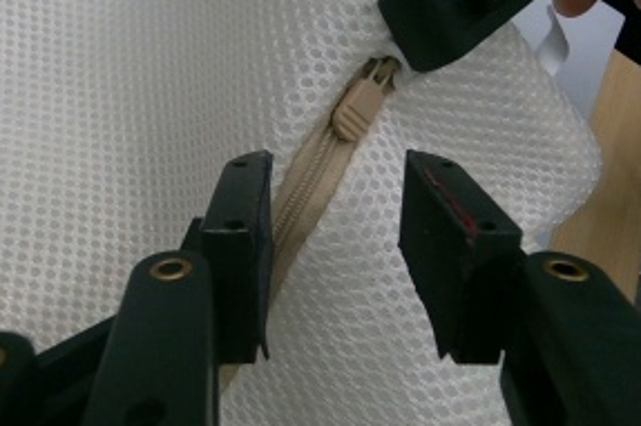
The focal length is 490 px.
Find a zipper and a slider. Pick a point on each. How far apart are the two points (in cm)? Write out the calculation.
Zipper: pixel (309, 190), depth ≈ 13.2 cm
Slider: pixel (358, 99), depth ≈ 13.4 cm
Gap across the image ≈ 2.9 cm
Depth gap = 13.4 − 13.2 = 0.2 cm
Total distance = √(gap across the image² + depth gap²) = √(2.9² + 0.2²) = 2.9 cm
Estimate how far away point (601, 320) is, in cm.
6.0
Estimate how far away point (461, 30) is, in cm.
11.6
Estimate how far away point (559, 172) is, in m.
0.153
